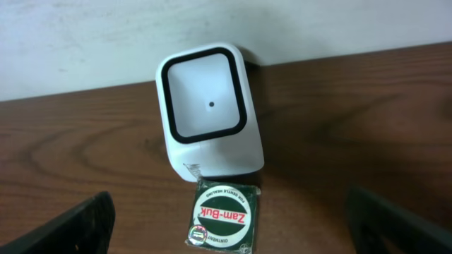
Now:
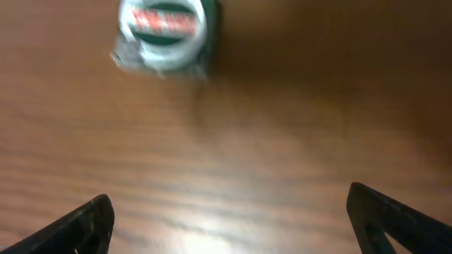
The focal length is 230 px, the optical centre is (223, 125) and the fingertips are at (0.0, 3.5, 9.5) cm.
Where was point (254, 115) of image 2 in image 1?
out of view
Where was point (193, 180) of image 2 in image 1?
out of view
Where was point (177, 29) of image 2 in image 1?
[232, 222]
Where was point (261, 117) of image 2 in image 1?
out of view
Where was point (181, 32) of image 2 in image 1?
[235, 224]
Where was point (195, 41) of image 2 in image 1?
[245, 231]
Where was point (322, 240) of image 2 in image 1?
out of view
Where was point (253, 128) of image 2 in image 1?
out of view
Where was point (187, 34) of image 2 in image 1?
[239, 226]
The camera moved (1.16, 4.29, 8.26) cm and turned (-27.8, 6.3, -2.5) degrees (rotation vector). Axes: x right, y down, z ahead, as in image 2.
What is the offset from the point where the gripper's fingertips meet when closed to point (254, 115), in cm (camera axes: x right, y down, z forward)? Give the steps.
In image 1: out of view, so can't triangulate
Estimated depth ≈ 17.4 cm
Right of the camera = (x - centre x) × depth / focal length = (254 - 223) × 17.4 / 230 = 2.3 cm
Down from the camera = (y - centre y) × depth / focal length = (115 - 125) × 17.4 / 230 = -0.8 cm
From the fingertips = (right, down, depth) - fingertips = (2.3, -0.8, 17.4) - (0.0, 3.5, 9.5) = (2.3, -4.3, 7.9) cm
Would closing now pinch that exact spot? no
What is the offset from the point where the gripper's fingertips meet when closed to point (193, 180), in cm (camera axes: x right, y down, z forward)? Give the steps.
In image 1: out of view, so can't triangulate
Estimated depth ≈ 17.9 cm
Right of the camera = (x - centre x) × depth / focal length = (193 - 223) × 17.9 / 230 = -2.3 cm
Down from the camera = (y - centre y) × depth / focal length = (180 - 125) × 17.9 / 230 = 4.3 cm
From the fingertips = (right, down, depth) - fingertips = (-2.3, 4.3, 17.9) - (0.0, 3.5, 9.5) = (-2.3, 0.8, 8.4) cm
Would closing now pinch that exact spot? no
